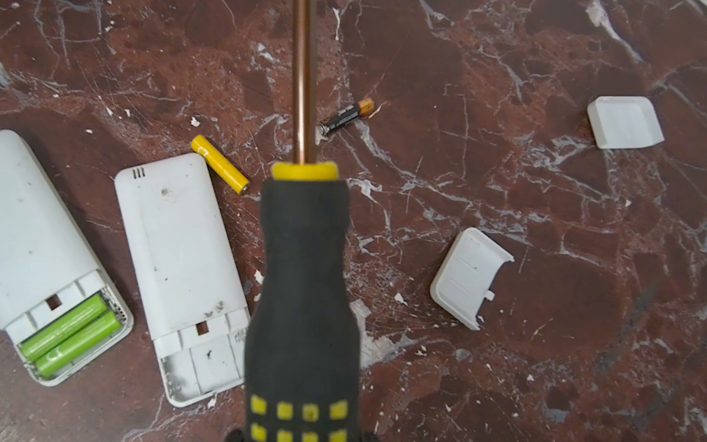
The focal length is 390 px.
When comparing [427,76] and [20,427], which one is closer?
[20,427]

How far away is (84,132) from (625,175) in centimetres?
40.0

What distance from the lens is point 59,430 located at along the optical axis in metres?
0.185

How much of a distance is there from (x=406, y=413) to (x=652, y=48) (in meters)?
0.377

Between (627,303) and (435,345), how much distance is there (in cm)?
15.5

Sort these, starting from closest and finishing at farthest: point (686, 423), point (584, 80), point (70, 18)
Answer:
point (70, 18) → point (686, 423) → point (584, 80)

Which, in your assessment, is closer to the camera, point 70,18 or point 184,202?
point 184,202

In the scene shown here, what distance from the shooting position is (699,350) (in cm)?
32.5

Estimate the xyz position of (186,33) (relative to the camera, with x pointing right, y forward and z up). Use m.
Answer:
(-0.117, 0.263, 0.123)

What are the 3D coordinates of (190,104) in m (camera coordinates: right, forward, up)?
(-0.109, 0.251, 0.073)

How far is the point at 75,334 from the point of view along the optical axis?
0.619 feet

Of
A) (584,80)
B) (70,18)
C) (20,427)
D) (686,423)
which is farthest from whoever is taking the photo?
(584,80)

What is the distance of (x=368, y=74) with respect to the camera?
0.985ft

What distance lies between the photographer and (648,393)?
302 millimetres

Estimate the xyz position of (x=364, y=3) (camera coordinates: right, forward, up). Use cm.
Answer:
(0.6, 31.6, 16.0)

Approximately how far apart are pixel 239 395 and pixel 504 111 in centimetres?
27.4

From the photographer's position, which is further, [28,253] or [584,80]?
[584,80]

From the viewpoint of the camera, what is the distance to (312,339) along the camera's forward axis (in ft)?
0.234

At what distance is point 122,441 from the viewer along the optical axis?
19.3 cm

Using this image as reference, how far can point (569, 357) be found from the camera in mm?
291

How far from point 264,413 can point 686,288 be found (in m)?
0.374

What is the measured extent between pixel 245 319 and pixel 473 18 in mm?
292

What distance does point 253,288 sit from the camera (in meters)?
0.236
